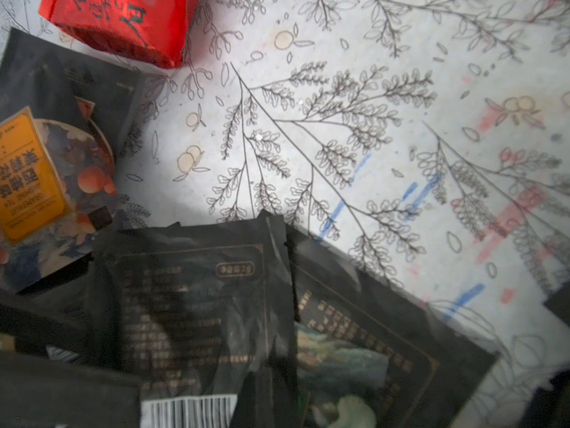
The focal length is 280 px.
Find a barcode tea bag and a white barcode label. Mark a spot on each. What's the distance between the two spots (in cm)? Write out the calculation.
Barcode tea bag: pixel (195, 285), depth ≈ 11.2 cm
White barcode label: pixel (180, 421), depth ≈ 10.2 cm
Offset across the image ≈ 4.4 cm
Depth offset = 11.2 - 10.2 = 1.0 cm
Straight-line distance = sqrt(offset across the image^2 + depth offset^2) = sqrt(4.4^2 + 1.0^2) = 4.5 cm
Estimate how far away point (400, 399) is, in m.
0.09
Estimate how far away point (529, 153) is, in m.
0.10
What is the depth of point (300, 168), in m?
0.12
